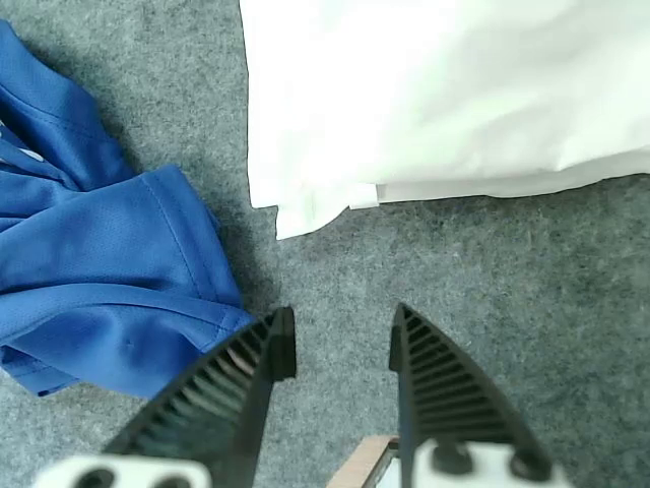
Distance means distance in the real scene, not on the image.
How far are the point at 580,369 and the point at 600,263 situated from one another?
0.050m

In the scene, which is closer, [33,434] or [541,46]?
[541,46]

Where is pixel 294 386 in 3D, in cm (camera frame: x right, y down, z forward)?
(-1.5, 7.2, 23.5)

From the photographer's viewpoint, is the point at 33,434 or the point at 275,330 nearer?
the point at 275,330

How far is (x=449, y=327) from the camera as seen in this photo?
22.2 cm

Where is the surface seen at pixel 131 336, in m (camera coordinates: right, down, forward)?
(-0.081, 0.038, 0.195)

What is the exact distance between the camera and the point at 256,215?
23.2cm

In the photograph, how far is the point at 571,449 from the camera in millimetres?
218

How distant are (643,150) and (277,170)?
156 millimetres

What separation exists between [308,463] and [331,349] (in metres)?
0.061

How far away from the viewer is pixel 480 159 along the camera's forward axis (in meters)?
0.192

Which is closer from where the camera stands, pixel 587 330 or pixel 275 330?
pixel 275 330

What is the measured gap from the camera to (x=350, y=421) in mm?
229

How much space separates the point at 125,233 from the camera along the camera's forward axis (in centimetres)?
19.9

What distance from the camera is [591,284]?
21.2 centimetres

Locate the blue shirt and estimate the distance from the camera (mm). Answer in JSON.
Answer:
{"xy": [92, 264], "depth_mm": 197}

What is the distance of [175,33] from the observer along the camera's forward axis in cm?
23.1

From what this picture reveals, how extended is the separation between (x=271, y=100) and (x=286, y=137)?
2.5cm
